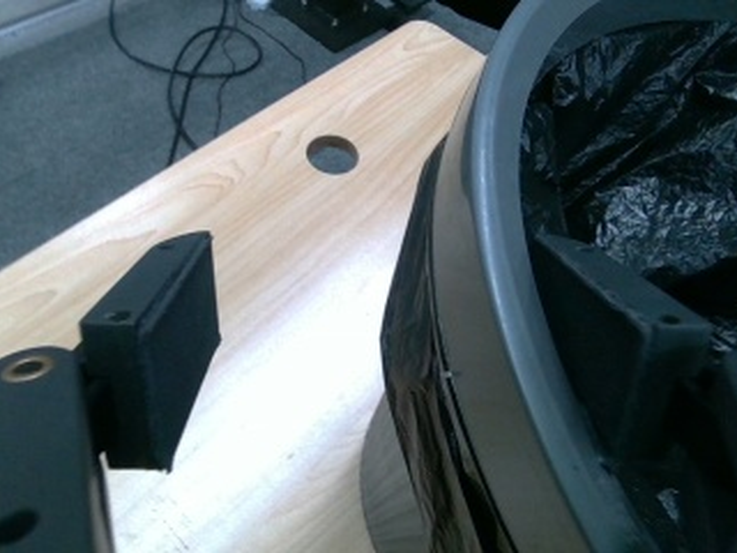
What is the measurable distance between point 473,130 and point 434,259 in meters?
0.022

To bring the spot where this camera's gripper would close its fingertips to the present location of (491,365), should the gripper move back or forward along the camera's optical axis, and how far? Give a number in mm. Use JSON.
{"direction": "back", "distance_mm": 37}

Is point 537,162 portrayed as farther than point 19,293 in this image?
No

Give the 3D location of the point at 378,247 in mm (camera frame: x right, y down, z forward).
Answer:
(8, -24, 425)

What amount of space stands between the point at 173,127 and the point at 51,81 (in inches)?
14.50

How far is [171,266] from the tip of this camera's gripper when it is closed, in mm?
39

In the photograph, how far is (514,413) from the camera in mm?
67

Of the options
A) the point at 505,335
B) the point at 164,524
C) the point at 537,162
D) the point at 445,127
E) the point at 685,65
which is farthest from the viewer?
the point at 445,127

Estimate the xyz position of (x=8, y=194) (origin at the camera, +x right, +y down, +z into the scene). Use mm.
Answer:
(-826, -187, 1089)

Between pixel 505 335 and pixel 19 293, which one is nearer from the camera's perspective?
pixel 505 335

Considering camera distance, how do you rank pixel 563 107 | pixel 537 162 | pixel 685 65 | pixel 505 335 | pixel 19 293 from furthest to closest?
pixel 19 293 → pixel 685 65 → pixel 563 107 → pixel 537 162 → pixel 505 335

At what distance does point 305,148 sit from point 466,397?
0.422 m

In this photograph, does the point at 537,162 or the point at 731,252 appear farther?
the point at 731,252

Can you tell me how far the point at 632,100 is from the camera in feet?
0.574

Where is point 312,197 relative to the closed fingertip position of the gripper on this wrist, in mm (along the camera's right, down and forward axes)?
(-48, -65, 332)

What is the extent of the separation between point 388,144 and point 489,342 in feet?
1.444

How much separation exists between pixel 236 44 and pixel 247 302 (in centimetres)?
136.1

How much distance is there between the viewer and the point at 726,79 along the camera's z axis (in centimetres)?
18.0

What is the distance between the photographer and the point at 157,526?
0.292 meters

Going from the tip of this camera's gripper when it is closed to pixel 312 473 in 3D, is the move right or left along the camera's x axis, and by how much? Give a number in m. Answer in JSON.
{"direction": "left", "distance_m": 0.035}

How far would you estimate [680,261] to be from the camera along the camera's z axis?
18.9cm

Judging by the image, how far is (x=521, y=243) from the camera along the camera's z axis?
2.98 inches

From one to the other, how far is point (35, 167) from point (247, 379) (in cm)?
111.3

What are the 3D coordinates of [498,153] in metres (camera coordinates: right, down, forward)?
(0.020, -0.019, 0.080)

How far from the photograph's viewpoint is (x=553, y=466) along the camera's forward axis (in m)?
0.062

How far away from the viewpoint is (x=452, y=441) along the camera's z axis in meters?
0.081

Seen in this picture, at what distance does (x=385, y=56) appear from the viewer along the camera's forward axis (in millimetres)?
557
